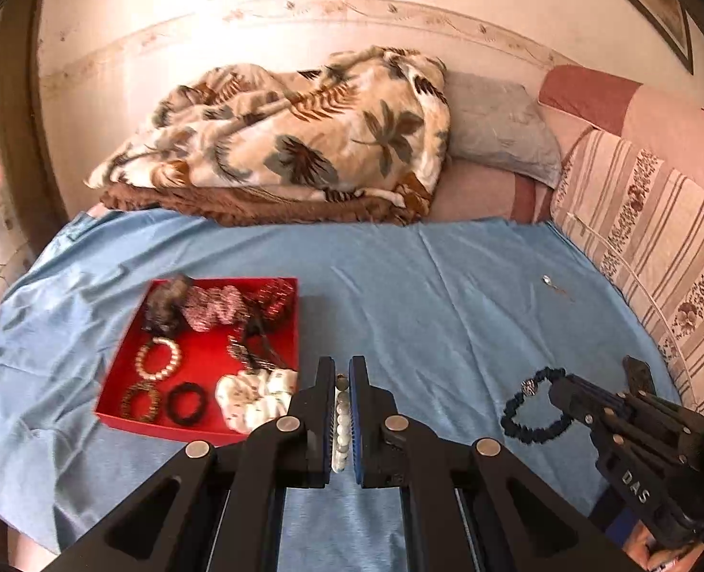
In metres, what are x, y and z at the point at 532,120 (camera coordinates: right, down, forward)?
(0.493, -0.448, 0.594)

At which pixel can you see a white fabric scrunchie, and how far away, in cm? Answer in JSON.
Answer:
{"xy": [254, 396], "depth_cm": 27.5}

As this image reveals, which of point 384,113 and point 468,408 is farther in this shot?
point 384,113

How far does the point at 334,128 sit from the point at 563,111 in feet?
2.450

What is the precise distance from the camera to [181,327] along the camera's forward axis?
34.3cm

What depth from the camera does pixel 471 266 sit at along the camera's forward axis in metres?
0.523

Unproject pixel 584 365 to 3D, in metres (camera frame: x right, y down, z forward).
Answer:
(0.363, 0.122, 0.340)

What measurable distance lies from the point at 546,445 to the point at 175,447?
41.5 centimetres

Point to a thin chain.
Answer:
[553, 284]

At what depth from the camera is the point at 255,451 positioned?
0.064 meters

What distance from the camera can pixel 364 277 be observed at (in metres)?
0.479

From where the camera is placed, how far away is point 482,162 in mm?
603

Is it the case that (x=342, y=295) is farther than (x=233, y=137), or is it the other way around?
(x=233, y=137)

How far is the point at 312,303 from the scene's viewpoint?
16.75 inches

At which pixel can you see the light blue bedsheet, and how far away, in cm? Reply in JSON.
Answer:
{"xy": [440, 303], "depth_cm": 44.4}

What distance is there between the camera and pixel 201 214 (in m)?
0.567

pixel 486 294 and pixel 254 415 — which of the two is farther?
pixel 486 294

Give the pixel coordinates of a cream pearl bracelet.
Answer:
(158, 358)

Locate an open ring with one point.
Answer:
[534,410]

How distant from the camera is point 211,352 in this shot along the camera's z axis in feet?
1.094

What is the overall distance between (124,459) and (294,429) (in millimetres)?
296

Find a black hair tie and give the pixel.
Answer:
[186, 402]

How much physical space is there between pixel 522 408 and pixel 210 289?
43.4cm
